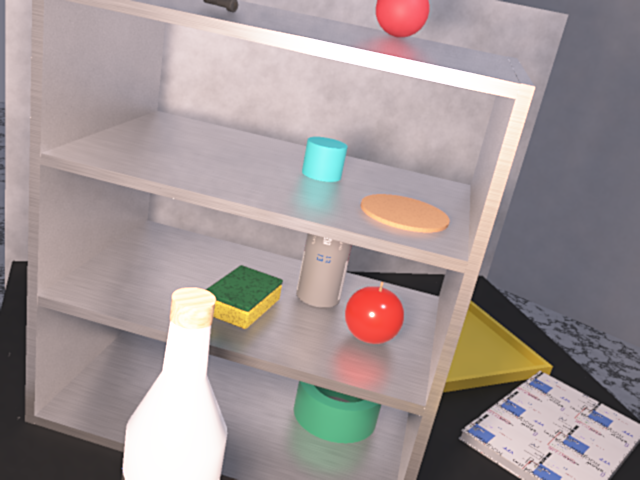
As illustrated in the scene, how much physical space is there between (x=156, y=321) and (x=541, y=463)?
506 millimetres

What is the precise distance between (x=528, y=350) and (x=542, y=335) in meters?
0.11

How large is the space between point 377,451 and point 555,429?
0.27 meters

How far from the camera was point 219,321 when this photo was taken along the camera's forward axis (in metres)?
0.71

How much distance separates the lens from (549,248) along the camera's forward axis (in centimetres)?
290.5

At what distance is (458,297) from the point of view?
588mm

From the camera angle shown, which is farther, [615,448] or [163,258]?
[615,448]

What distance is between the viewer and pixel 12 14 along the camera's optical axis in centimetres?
93.8

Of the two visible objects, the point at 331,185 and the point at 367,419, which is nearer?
the point at 331,185

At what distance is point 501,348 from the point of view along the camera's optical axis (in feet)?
3.63

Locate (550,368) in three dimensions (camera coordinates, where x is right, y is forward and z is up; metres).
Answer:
(0.364, 1.053, -0.203)

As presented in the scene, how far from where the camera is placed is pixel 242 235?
1.19 meters

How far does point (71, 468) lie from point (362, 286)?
39.3 cm

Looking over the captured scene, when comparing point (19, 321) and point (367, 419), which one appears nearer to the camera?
point (367, 419)

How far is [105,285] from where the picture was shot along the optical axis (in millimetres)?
734

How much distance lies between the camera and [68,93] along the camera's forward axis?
2.138 feet

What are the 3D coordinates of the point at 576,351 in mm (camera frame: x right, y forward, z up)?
(1016, 2640, -442)

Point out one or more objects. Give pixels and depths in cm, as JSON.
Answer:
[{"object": "sponge", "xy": [244, 295], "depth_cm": 71.4}, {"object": "coaster", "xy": [405, 213], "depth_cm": 65.1}]
